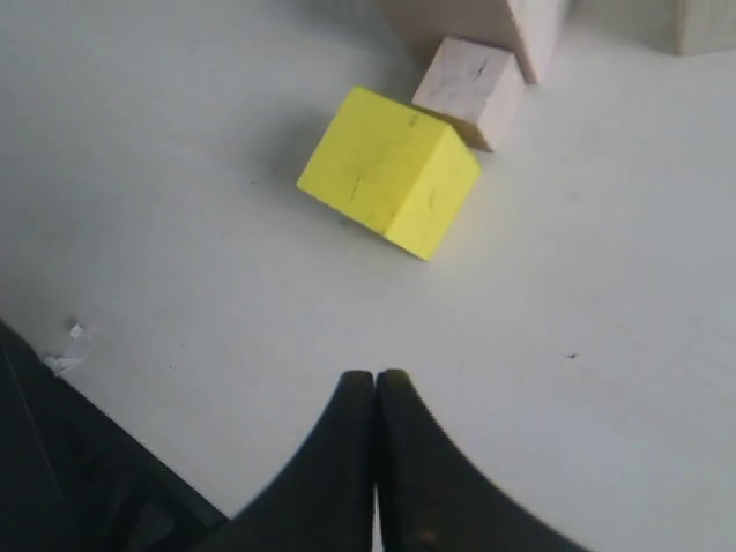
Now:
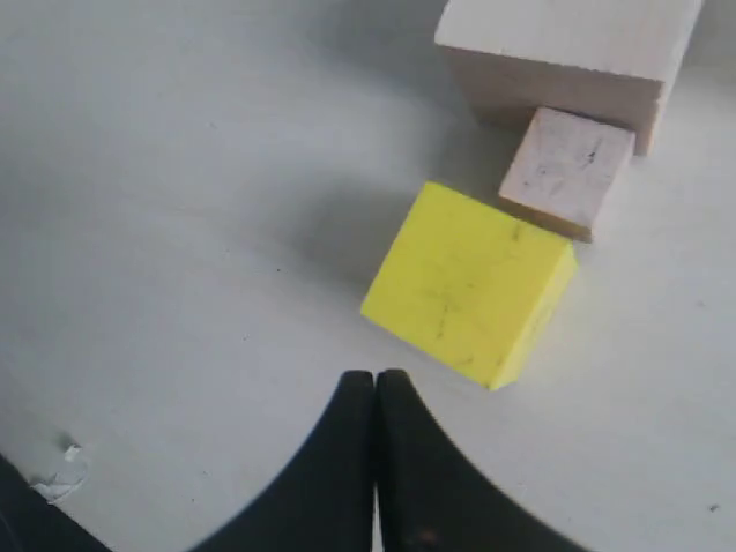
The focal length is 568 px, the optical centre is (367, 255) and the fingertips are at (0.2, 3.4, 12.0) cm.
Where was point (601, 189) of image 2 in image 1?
[485, 95]
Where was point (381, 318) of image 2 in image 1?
[311, 188]
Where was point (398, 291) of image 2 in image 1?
[325, 168]
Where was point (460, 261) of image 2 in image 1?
[371, 143]
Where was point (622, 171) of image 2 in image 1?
[504, 84]
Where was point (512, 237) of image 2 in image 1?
[409, 123]
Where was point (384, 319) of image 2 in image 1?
[313, 188]
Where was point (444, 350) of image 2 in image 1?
[355, 209]
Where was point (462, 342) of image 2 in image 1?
[368, 202]
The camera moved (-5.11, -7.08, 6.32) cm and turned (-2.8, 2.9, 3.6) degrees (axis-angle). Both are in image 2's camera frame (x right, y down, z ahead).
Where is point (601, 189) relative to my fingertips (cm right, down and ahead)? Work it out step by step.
Same point in image 1: (485, 95)
Lens distortion: small
With the camera's turn undone = (485, 95) rotated by (2.8, -2.9, -3.6) degrees = (446, 60)
Shift in x = 446 - 601 = -155 px
Pixels from centre = 446 - 367 = 79 px
Depth = (focal length × move right - pixels from centre × move ahead) / shift = (568 × (-5.11) - 79 × 6.32) / (-155) = (-2902.48 - 499.28) / (-155) = -3401.76 / (-155) = 21.9 cm
Right of the camera = (x - centre x) × depth / focal length = (601 - 367) × 21.9 / 568 = 9.0 cm
Down from the camera = (y - centre y) × depth / focal length = (189 - 255) × 21.9 / 568 = -2.5 cm
From the fingertips = (right, down, depth) - fingertips = (9.0, -2.5, 21.9) - (0.2, 3.4, 12.0) = (8.8, -5.9, 9.9) cm
Would closing now pinch that exact spot? no
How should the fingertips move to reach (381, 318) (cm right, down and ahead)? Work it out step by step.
Same point in image 1: (311, 188)
Lens distortion: small
With the camera's turn undone = (311, 188) rotated by (2.8, -2.9, -3.6) degrees = (276, 164)
Shift in y = 164 - 318 = -154 px
Pixels from centre = 164 - 255 = -91 px
Depth = (focal length × move down - pixels from centre × move ahead) / shift = (568 × (-7.08) - (-91) × 6.32) / (-154) = (-4021.44 - (-575.12)) / (-154) = -3446.32 / (-154) = 22.4 cm
Right of the camera = (x - centre x) × depth / focal length = (381 - 367) × 22.4 / 568 = 0.6 cm
Down from the camera = (y - centre y) × depth / focal length = (318 - 255) × 22.4 / 568 = 2.5 cm
From the fingertips = (right, down, depth) - fingertips = (0.6, 2.5, 22.4) - (0.2, 3.4, 12.0) = (0.4, -0.9, 10.4) cm
Would closing now pinch that exact spot? no
